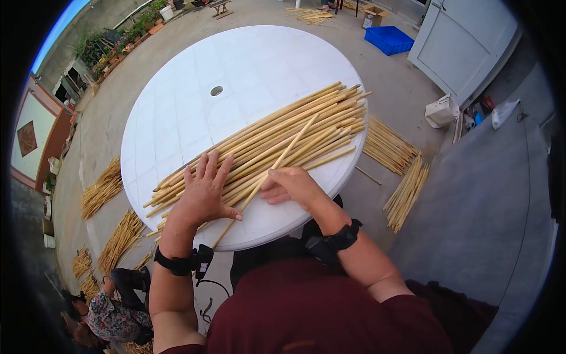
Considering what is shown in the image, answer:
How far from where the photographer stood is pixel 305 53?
0.52m

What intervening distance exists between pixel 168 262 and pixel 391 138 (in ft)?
4.82

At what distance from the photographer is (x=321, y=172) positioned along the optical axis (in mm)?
400

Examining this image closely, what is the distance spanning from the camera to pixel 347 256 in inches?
11.94

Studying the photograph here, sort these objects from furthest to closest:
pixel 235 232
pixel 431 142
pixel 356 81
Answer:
pixel 431 142 > pixel 356 81 > pixel 235 232

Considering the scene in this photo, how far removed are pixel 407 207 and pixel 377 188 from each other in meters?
0.28

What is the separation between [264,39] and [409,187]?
4.205 ft

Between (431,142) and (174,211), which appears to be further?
(431,142)

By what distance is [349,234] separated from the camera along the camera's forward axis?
0.972 ft

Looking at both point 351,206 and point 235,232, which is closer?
point 235,232

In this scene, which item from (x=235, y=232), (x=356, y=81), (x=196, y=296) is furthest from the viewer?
(x=196, y=296)

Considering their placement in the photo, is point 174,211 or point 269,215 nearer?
point 174,211

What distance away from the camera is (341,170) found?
1.316 feet

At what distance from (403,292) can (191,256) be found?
0.37 metres

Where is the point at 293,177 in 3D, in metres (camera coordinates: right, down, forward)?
(0.010, 0.001, 0.320)

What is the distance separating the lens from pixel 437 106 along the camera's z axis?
1117 millimetres

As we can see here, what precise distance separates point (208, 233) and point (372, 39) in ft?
8.18

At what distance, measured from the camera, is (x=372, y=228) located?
3.508 feet

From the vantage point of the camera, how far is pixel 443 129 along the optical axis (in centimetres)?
122.5

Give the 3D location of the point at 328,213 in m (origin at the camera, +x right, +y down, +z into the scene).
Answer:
(0.070, 0.061, 0.299)

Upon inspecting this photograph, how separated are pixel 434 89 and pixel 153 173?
8.430 ft

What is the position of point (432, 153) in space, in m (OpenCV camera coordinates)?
(1.284, -0.206, 1.210)

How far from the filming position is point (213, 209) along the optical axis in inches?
11.63
